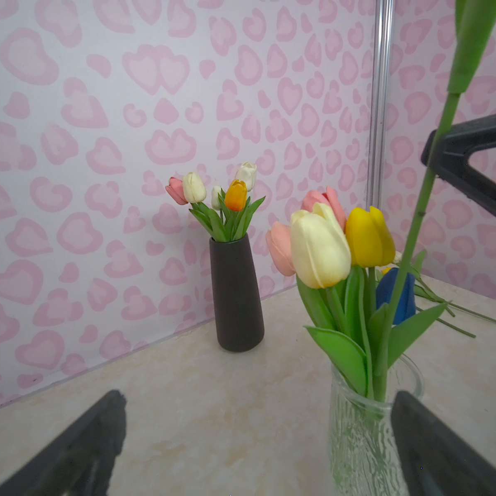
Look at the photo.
**Tell me the distance from the viewpoint to the green leaf at column 346, row 355. (in centimetres) Number only.**
17.9

**Estimate how far from the lens the yellow tulip at column 368, row 236 is. (in centimetres) Number only.**
20.0

**What's the real length of the black vase, longest dimension? (in centimetres) Number only.**
20.5

**how wide the black vase is? (in centimetres) Number only.**
8.4

**depth from camera for the black vase
(in centimetres) Number only.**
50.3

